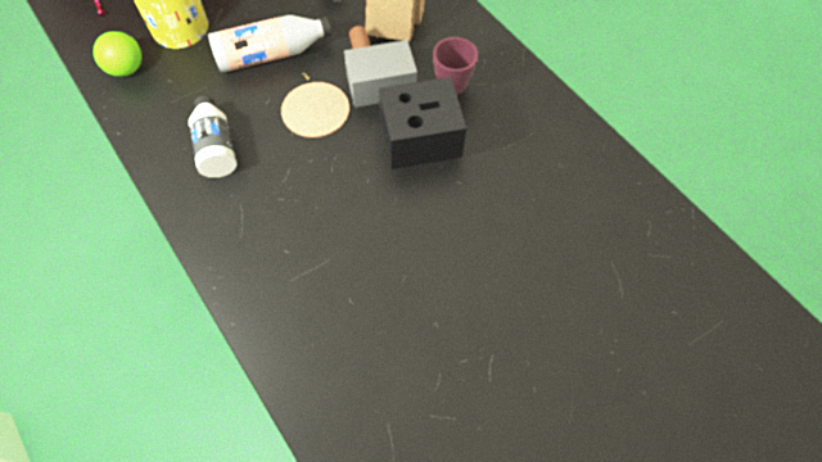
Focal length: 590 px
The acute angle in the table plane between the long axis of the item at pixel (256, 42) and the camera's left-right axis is 19 deg.
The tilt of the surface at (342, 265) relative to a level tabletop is 0 deg.
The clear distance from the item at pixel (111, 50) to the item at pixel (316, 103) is 23.9cm.
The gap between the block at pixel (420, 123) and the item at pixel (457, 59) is 1.5cm.
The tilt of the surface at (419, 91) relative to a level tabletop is 0 deg.
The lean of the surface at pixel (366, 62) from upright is 90 deg.
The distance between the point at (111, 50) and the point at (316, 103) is 31.7cm.
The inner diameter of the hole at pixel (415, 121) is 2.2cm.
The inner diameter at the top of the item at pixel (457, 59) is 6.1cm.
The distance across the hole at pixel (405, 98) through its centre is 1.9cm.
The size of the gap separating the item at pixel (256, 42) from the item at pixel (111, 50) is 11.2cm.
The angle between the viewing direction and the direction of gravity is 27 deg.
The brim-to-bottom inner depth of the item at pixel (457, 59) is 6.3cm.
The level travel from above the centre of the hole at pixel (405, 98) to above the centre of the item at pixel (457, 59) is 11.6cm.
